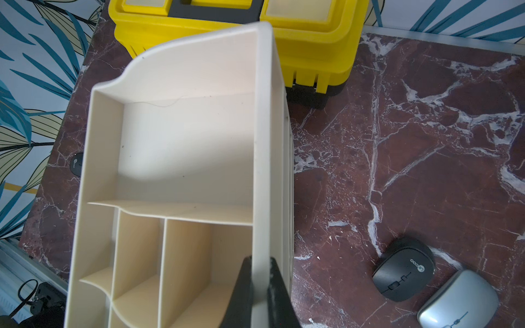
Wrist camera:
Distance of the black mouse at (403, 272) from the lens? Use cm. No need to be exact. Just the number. 28
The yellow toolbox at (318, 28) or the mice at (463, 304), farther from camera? mice
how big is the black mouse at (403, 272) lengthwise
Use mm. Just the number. 99
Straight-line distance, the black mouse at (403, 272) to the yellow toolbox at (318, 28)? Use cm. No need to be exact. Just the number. 34
